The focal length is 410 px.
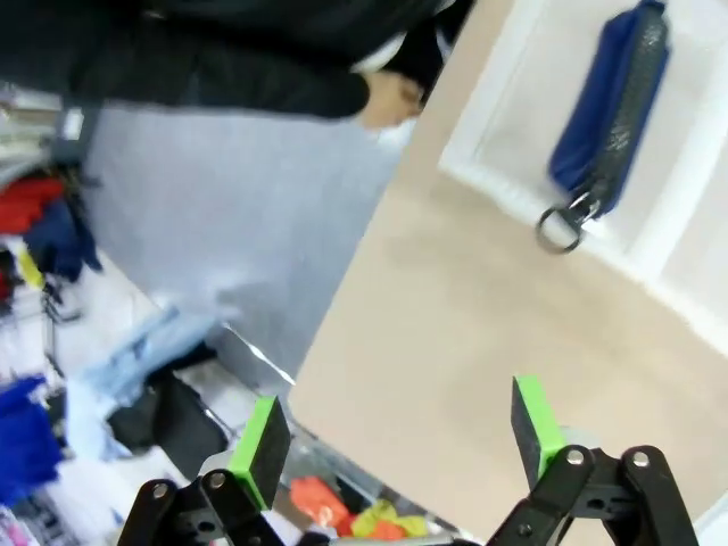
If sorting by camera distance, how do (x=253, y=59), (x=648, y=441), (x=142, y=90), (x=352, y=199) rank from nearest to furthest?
(x=142, y=90) → (x=253, y=59) → (x=648, y=441) → (x=352, y=199)

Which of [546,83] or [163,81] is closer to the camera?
[163,81]

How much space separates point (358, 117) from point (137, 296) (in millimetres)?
2051

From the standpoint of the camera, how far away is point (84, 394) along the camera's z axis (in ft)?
4.04

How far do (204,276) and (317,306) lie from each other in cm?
62.9

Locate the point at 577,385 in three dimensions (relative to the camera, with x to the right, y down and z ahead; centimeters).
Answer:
(23.5, 11.7, 40.9)

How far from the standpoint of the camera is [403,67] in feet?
1.69

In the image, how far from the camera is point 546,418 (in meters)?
0.11

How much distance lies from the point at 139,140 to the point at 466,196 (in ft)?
6.83

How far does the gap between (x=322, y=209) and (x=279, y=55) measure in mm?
1168

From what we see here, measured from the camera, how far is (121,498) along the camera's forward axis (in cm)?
290.9

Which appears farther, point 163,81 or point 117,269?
point 117,269

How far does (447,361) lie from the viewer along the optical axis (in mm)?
465

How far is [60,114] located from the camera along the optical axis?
5.874 ft

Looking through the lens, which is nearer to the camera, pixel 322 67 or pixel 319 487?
pixel 322 67

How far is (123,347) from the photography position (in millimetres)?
1365

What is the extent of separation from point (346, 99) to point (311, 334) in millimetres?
1309

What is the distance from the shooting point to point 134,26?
272mm

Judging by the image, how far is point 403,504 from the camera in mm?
1538

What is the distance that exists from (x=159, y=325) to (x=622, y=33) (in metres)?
1.75

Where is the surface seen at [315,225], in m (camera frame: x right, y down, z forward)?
(-0.193, -0.206, 1.560)

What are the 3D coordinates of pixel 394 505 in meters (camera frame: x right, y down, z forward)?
(0.116, 0.944, 1.547)

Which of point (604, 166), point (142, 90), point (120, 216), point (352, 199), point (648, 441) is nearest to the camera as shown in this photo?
point (604, 166)
